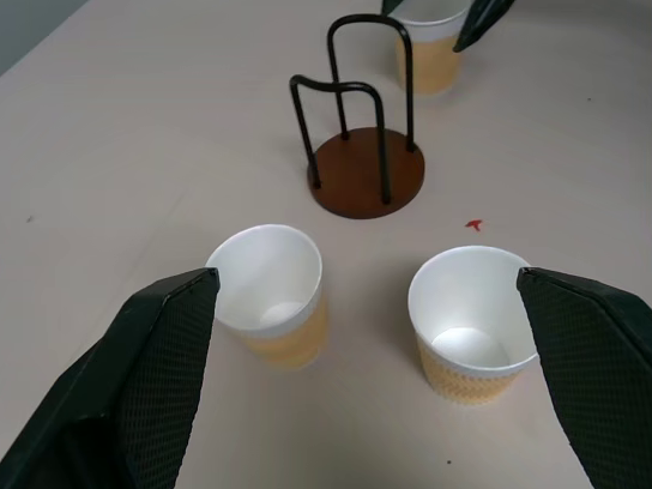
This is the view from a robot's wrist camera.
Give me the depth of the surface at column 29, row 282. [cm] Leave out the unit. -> 41.8
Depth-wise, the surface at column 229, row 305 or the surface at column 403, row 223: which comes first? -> surface at column 229, row 305
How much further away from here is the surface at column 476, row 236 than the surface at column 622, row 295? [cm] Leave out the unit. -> 28.8
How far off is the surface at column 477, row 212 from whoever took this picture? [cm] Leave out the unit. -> 37.6
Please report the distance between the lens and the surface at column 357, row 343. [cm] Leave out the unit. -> 33.2
